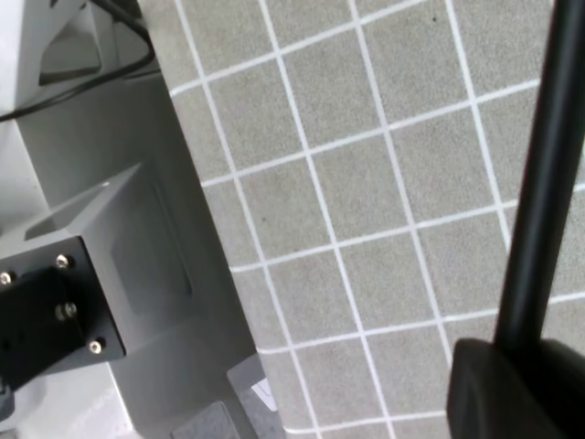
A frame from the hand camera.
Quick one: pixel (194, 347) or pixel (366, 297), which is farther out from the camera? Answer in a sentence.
Of the pair pixel (366, 297) and pixel (194, 347), the one farther out is pixel (194, 347).
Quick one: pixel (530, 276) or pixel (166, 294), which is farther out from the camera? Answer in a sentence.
Of the pair pixel (166, 294) and pixel (530, 276), the one farther out is pixel (166, 294).
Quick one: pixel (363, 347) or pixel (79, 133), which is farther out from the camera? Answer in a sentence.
Of the pair pixel (79, 133) and pixel (363, 347), the one farther out is pixel (79, 133).
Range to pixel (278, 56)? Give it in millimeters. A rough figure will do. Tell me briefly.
Pixel (278, 56) sits 265 mm from the camera.
